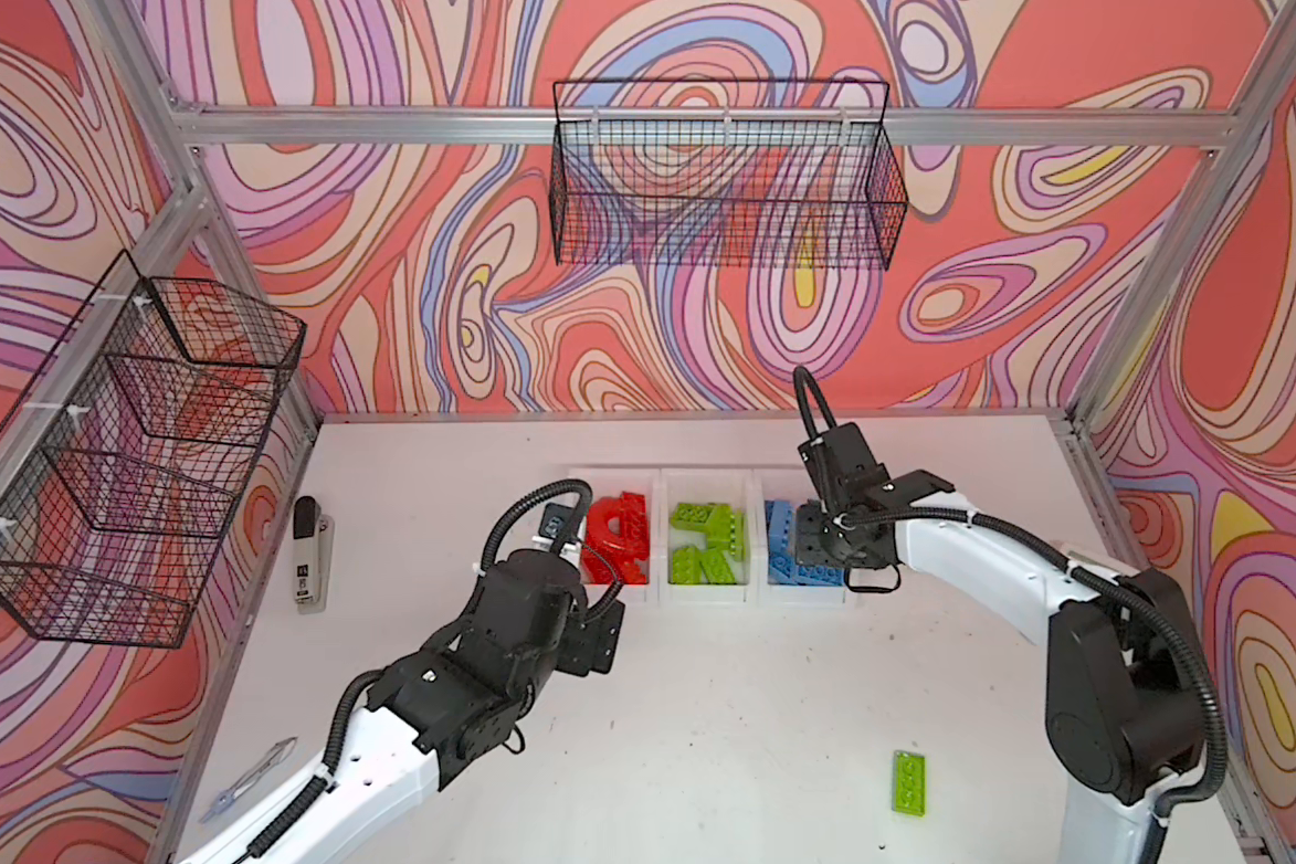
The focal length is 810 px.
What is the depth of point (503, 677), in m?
0.579
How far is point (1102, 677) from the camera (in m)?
0.510
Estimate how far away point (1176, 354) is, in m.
1.070
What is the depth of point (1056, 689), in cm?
54.2
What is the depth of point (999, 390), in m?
1.275
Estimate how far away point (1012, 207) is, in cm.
104.2
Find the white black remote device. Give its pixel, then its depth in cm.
(313, 531), 104.0 cm
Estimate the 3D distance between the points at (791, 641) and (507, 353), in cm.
58.7
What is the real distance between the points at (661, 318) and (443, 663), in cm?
71.6
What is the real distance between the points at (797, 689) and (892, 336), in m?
0.551
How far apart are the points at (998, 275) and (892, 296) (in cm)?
14.3
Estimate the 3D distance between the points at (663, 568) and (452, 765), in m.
0.466
